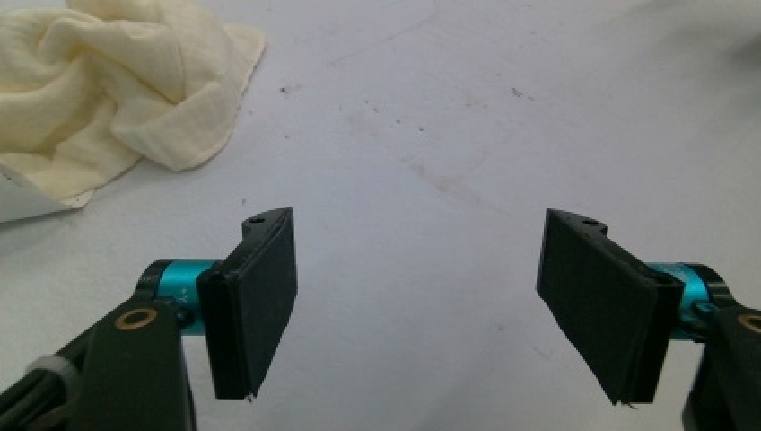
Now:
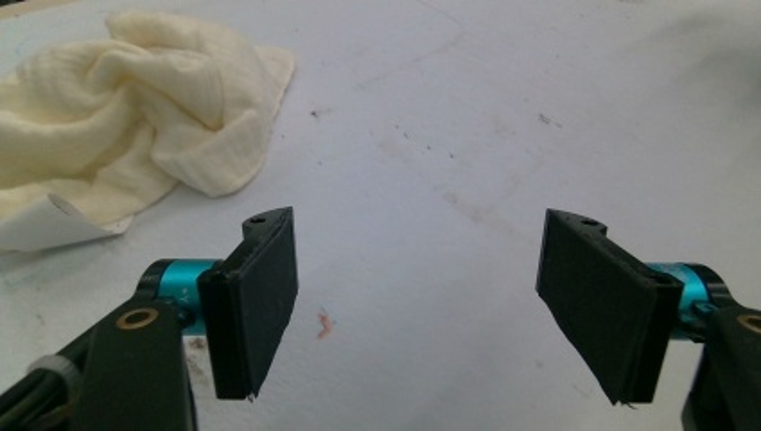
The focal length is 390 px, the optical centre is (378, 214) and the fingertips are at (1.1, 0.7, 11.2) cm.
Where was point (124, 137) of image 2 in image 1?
[83, 111]
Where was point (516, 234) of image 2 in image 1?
[483, 203]
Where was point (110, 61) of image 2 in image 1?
[61, 30]
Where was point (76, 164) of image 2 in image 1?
[31, 137]
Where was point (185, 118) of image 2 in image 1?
[145, 91]
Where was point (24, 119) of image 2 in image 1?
out of view
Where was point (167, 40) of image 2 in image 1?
[126, 11]
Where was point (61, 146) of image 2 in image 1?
[12, 117]
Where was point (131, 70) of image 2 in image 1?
[85, 40]
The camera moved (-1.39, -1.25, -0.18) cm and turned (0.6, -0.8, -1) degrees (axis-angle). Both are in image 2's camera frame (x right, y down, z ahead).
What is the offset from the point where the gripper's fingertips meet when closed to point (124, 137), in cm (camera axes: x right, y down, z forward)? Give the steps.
In image 1: (83, 111)
Lens distortion: small
Corrected for the turn = (83, 111) rotated by (-0.6, 0.8, 1) degrees = (94, 111)
Parallax in x = 94 - 124 = -30 px
Pixels from centre = 94 - 378 = -284 px
Depth = (focal length · move right - pixels from centre · move ahead) / parallax = (390 · (-1.39) - (-284) · (-0.18)) / (-30) = (-542.1 - 51.12) / (-30) = -593.22 / (-30) = 19.8 cm
Right of the camera = (x - centre x) · depth / focal length = (124 - 378) · 19.8 / 390 = -12.9 cm
Down from the camera = (y - centre y) · depth / focal length = (137 - 214) · 19.8 / 390 = -3.9 cm
Offset = (right, down, depth) - fingertips = (-12.9, -3.9, 19.8) - (1.1, 0.7, 11.2) = (-14.0, -4.6, 8.6) cm
If I closed now, would that point be between the fingertips? no
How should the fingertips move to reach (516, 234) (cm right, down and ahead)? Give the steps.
In image 1: (483, 203)
Lens distortion: small
Corrected for the turn = (483, 203) rotated by (-0.6, 0.8, 1) degrees = (489, 209)
Parallax in x = 489 - 516 = -27 px
Pixels from centre = 489 - 378 = 111 px
Depth = (focal length · move right - pixels from centre · move ahead) / parallax = (390 · (-1.39) - 111 · (-0.18)) / (-27) = (-542.1 - (-19.98)) / (-27) = -522.12 / (-27) = 19.3 cm
Right of the camera = (x - centre x) · depth / focal length = (516 - 378) · 19.3 / 390 = 6.8 cm
Down from the camera = (y - centre y) · depth / focal length = (234 - 214) · 19.3 / 390 = 1.0 cm
Offset = (right, down, depth) - fingertips = (6.8, 1.0, 19.3) - (1.1, 0.7, 11.2) = (5.7, 0.3, 8.1) cm
If I closed now, would that point be between the fingertips? no
